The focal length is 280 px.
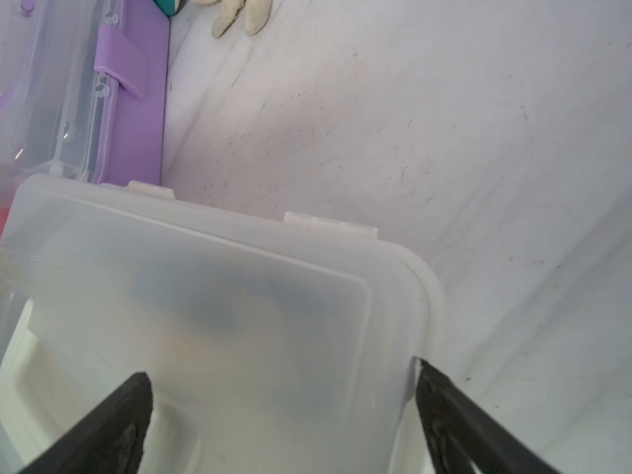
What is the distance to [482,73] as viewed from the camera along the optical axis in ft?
0.649

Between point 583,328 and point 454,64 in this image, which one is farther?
point 454,64

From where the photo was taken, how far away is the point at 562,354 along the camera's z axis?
0.165 metres

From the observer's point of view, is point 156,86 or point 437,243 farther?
point 156,86

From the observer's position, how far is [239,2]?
0.934 feet

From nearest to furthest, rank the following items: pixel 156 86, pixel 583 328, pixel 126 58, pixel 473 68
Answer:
pixel 583 328 < pixel 473 68 < pixel 126 58 < pixel 156 86

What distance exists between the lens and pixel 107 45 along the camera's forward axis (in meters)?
0.235

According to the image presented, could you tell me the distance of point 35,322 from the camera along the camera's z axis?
0.437ft

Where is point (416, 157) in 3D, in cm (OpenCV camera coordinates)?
(6.8, -5.3, 20.5)

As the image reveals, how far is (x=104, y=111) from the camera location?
0.230 meters

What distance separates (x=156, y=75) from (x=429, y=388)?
376 millimetres

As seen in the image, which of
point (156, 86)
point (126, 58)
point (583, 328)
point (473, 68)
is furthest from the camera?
point (156, 86)

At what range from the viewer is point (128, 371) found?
0.121 m

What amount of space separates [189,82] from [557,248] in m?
0.361

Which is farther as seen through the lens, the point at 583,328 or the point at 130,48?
the point at 130,48

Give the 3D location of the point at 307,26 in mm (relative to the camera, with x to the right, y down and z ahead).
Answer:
(-9, -185, 256)

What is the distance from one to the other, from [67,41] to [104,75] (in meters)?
0.036

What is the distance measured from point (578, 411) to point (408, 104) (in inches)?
7.52

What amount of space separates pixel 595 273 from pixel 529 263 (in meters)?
0.027

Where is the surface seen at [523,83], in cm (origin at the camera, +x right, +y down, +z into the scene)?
(12.8, -8.9, 18.9)

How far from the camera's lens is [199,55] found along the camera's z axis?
0.311m

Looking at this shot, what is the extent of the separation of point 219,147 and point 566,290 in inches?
11.01

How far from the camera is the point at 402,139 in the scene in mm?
210
